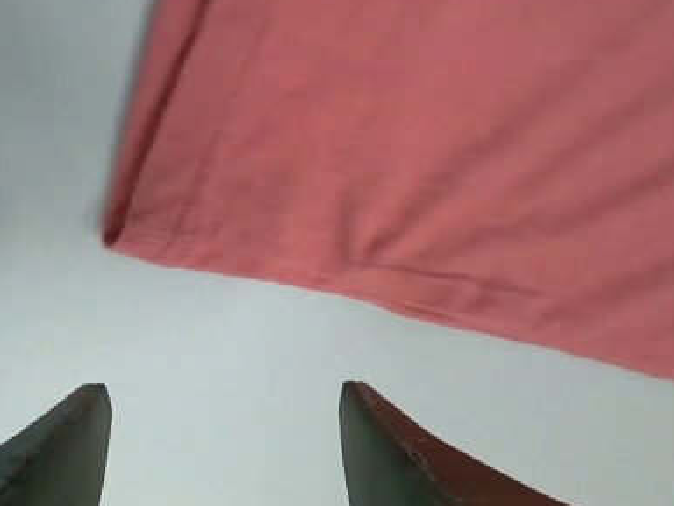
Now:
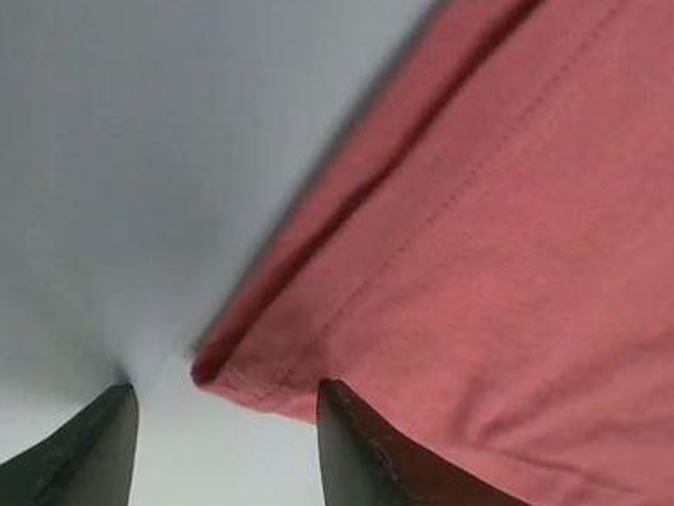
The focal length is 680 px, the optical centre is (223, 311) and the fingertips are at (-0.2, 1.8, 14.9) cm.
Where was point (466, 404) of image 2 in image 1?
[343, 229]
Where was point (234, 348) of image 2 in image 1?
[128, 208]
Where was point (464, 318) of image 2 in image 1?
[311, 150]
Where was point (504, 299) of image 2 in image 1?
[337, 125]
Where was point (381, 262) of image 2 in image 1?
[222, 111]
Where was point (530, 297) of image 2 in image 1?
[358, 119]
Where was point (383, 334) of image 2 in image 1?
[249, 177]
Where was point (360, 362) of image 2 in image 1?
[239, 206]
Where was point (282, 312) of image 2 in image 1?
[156, 168]
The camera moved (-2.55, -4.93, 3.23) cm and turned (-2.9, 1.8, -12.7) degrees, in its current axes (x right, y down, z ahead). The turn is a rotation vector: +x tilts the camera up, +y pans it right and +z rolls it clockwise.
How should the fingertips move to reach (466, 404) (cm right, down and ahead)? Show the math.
In image 1: (343, 229)
Lens distortion: small
Without the rotation = (343, 229) rotated by (2.9, -1.8, 12.7) degrees = (341, 221)
Parallax in y = 221 − 404 = -183 px
Pixels from centre = 221 − 311 = -90 px
Depth = (focal length × move down − pixels from centre × move ahead) / parallax = (680 × (-4.93) − (-90) × 3.23) / (-183) = (-3352.4 − (-290.7)) / (-183) = -3061.7 / (-183) = 16.7 cm
Right of the camera = (x − centre x) × depth / focal length = (466 − 223) × 16.7 / 680 = 6.0 cm
Down from the camera = (y − centre y) × depth / focal length = (404 − 311) × 16.7 / 680 = 2.3 cm
Offset = (right, down, depth) − fingertips = (6.0, 2.3, 16.7) − (-0.2, 1.8, 14.9) = (6.2, 0.5, 1.8) cm
Would the fingertips close on that exact spot? no
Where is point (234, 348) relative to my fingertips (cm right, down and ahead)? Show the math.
In image 1: (128, 208)
Lens distortion: small
Without the rotation = (128, 208) rotated by (2.9, -1.8, 12.7) degrees = (134, 151)
Parallax in y = 151 − 348 = -197 px
Pixels from centre = 151 − 311 = -160 px
Depth = (focal length × move down − pixels from centre × move ahead) / parallax = (680 × (-4.93) − (-160) × 3.23) / (-197) = (-3352.4 − (-516.8)) / (-197) = -2835.6 / (-197) = 14.4 cm
Right of the camera = (x − centre x) × depth / focal length = (234 − 223) × 14.4 / 680 = 0.2 cm
Down from the camera = (y − centre y) × depth / focal length = (348 − 311) × 14.4 / 680 = 0.8 cm
Offset = (right, down, depth) − fingertips = (0.2, 0.8, 14.4) − (-0.2, 1.8, 14.9) = (0.4, -1.0, -0.5) cm
Would the fingertips close on that exact spot? maybe
